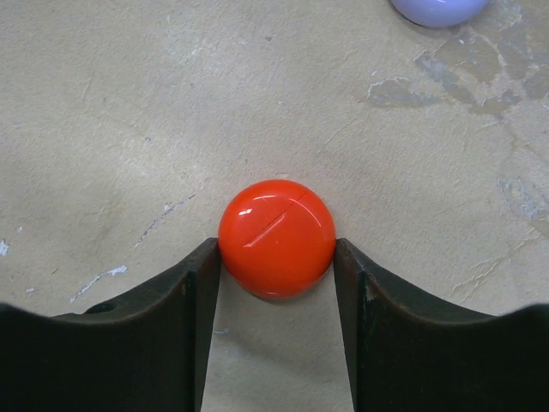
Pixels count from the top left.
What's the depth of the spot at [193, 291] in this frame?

100 mm.

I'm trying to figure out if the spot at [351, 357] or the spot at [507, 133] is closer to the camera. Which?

The spot at [351, 357].

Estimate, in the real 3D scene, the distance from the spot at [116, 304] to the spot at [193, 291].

26 mm.

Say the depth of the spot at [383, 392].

81 mm.

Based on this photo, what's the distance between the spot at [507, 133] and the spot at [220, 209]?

138 mm.

